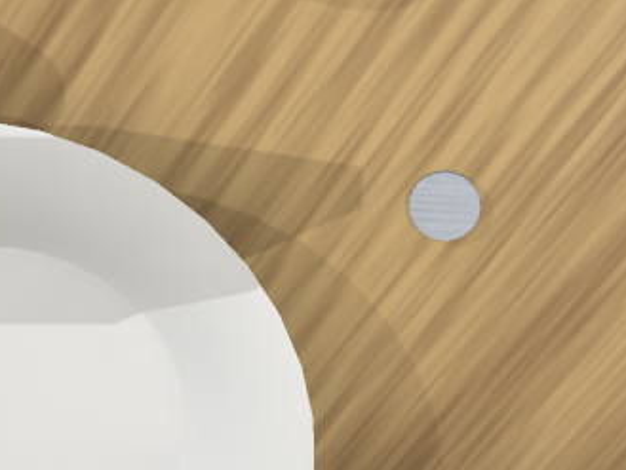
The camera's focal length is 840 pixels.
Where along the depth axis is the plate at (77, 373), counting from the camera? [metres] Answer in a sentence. Along the camera's viewing axis, the plate at (77, 373) is 0.237 metres out.
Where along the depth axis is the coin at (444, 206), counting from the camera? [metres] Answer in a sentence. From the viewpoint of this photo, the coin at (444, 206) is 0.213 metres away.
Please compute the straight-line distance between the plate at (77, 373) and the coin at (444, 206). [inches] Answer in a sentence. The real-world distance between the plate at (77, 373) and the coin at (444, 206) is approximately 4.3 inches.
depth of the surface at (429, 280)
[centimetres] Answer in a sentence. The surface at (429, 280) is at a depth of 22.3 centimetres.
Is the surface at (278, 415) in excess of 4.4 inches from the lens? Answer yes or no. Yes.
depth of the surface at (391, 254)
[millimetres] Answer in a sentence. The distance between the lens and the surface at (391, 254) is 221 millimetres.
